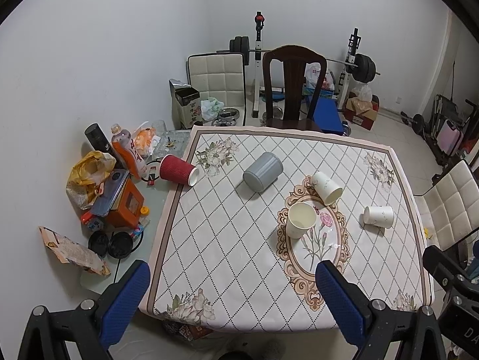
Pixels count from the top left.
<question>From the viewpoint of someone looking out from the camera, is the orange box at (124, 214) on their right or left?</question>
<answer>left</answer>
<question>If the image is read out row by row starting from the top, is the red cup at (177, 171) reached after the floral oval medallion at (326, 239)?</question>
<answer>no</answer>
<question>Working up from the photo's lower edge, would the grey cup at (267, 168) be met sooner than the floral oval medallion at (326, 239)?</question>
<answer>no</answer>
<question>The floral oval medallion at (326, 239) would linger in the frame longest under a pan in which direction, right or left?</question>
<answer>right</answer>
